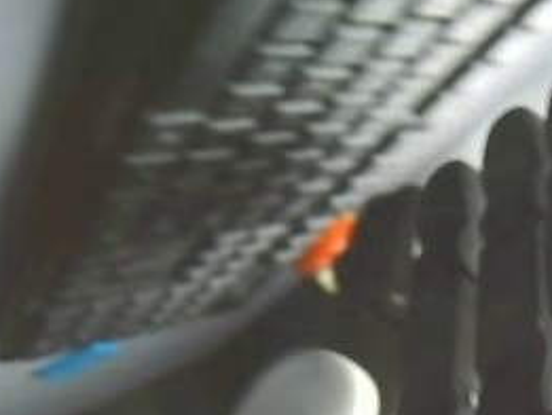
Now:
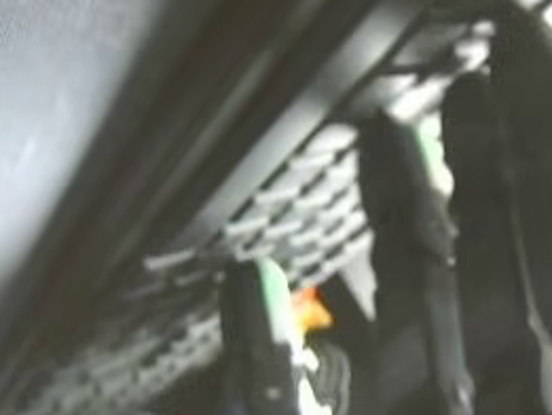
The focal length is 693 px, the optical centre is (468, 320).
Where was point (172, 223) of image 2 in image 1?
[168, 62]
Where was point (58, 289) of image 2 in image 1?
[64, 151]
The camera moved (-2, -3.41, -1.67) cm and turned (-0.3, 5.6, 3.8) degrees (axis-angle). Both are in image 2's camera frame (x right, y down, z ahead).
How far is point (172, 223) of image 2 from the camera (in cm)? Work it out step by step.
Match in image 1: (168, 62)
Lens distortion: small
Without the rotation = (168, 62) rotated by (0.3, -5.6, -3.8) degrees = (65, 69)
Disparity in y = 69 − 223 = -154 px
Pixels from centre = 69 − 320 = -251 px
Depth = (focal length × move down − pixels from centre × move ahead) / disparity = (693 × (-3.41) − (-251) × (-1.67)) / (-154) = (-2363.13 − 419.17) / (-154) = -2782.3 / (-154) = 18.1 cm
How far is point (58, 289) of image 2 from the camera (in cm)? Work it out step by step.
Match in image 1: (64, 151)
Lens distortion: small
Without the rotation = (64, 151) rotated by (0.3, -5.6, -3.8) degrees = (-45, 167)
Disparity in y = 167 − 289 = -122 px
Pixels from centre = 167 − 320 = -153 px
Depth = (focal length × move down − pixels from centre × move ahead) / disparity = (693 × (-3.41) − (-153) × (-1.67)) / (-122) = (-2363.13 − 255.51) / (-122) = -2618.64 / (-122) = 21.5 cm
